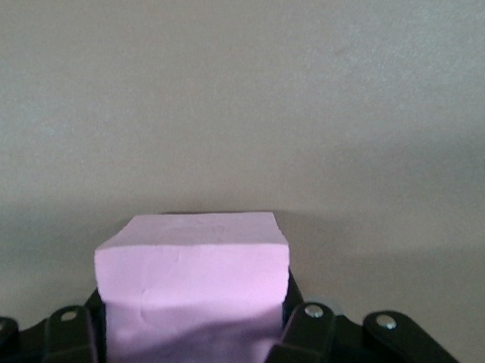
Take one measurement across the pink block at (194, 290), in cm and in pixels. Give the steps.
Actual size ≈ 5.9 cm
Endpoints: (99, 290), (286, 290)
Size in pixels = 286 − 99 = 187 px
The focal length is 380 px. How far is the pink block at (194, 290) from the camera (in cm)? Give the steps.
Distance = focal length × actual size ÷ size in pixels = 380 × 5.9 ÷ 187 = 12.0 cm
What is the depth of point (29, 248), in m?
0.193
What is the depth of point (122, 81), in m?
0.193
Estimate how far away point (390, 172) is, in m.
0.185
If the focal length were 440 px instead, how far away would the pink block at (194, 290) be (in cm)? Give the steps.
Distance = focal length × actual size ÷ size in pixels = 440 × 5.9 ÷ 187 = 13.9 cm
